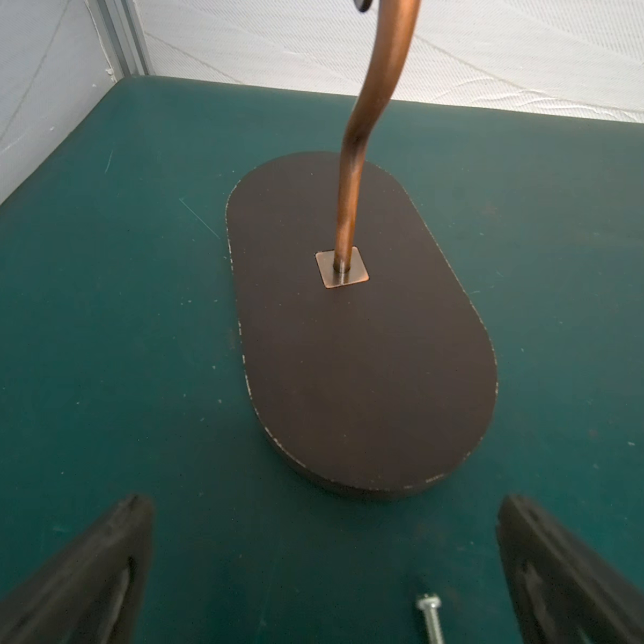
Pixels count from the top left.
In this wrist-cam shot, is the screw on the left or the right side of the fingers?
right

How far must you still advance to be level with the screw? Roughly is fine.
9 mm

